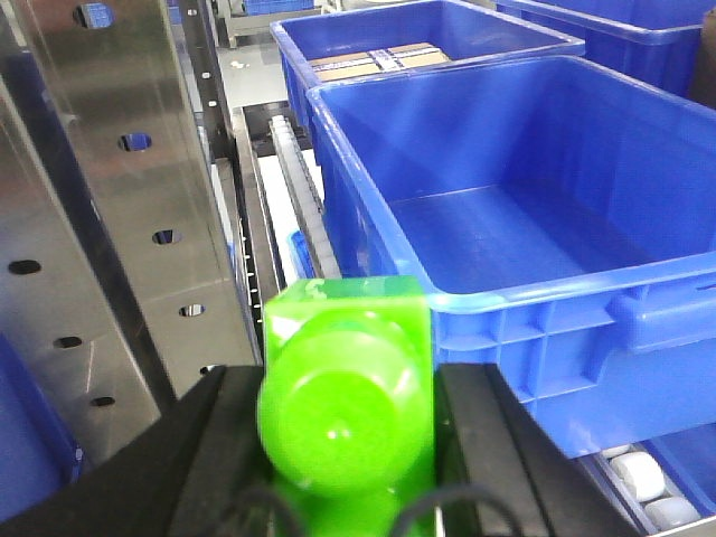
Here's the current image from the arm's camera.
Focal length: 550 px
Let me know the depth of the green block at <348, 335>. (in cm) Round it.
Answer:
approximately 9 cm
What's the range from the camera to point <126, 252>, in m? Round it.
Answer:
approximately 0.25 m
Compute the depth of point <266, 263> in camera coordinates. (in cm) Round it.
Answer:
approximately 66 cm
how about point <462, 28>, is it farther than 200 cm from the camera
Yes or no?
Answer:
no
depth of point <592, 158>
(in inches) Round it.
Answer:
approximately 25 in
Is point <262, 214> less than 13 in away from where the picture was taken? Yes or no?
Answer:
no
